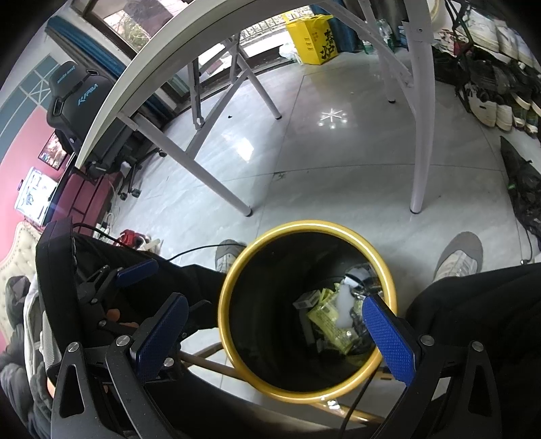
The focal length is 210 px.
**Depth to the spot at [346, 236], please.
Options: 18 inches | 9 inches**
9 inches

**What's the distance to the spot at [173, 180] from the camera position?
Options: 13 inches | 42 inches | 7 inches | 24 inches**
42 inches

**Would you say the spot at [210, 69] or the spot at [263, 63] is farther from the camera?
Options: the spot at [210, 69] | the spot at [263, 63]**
the spot at [210, 69]

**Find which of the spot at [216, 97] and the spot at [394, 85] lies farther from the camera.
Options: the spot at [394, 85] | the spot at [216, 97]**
the spot at [216, 97]

